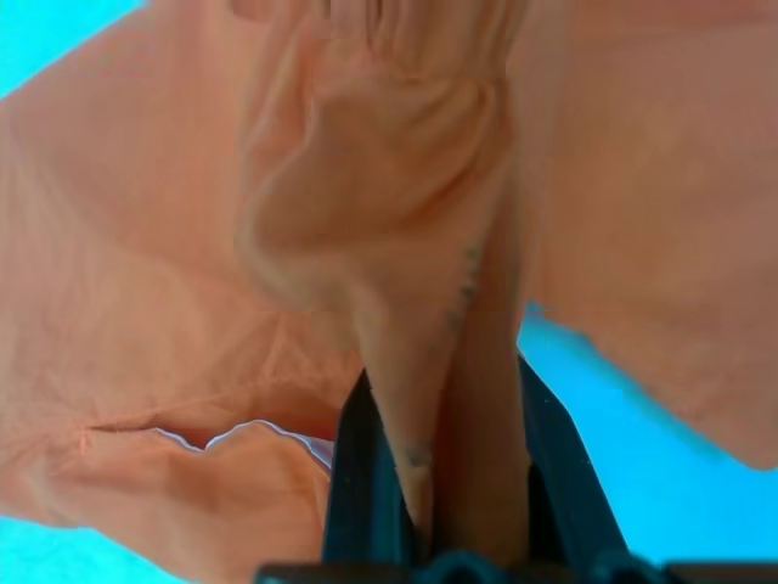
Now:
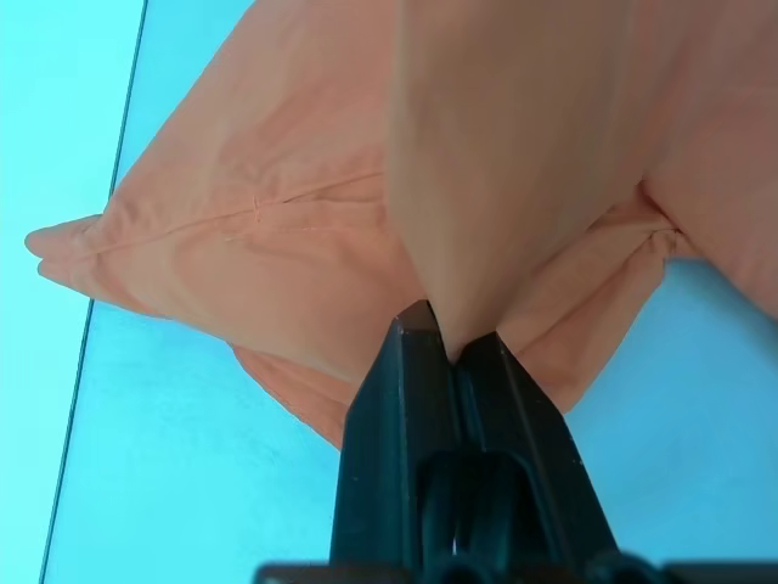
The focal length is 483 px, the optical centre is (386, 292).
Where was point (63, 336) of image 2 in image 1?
out of view
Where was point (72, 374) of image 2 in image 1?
out of view
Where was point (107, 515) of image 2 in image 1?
out of view
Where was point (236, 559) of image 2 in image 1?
out of view
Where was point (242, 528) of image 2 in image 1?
out of view
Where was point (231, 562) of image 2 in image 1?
out of view
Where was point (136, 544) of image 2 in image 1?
out of view
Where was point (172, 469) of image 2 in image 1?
out of view
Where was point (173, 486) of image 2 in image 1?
out of view
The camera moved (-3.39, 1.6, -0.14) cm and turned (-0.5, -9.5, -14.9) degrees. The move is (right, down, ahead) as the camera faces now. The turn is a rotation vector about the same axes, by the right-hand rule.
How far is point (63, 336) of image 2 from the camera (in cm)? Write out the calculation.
Same point in image 1: out of view, so can't triangulate
Depth by eye ≈ 27.9 cm
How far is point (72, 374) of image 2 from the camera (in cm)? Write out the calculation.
Same point in image 1: out of view, so can't triangulate
Depth by eye ≈ 27.3 cm
